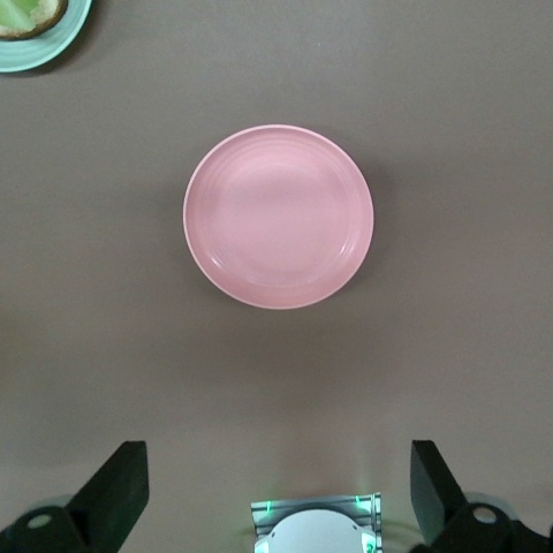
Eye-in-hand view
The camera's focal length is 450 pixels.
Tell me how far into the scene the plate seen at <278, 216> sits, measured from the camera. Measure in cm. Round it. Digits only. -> 49
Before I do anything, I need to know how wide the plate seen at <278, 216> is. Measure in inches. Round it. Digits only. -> 8
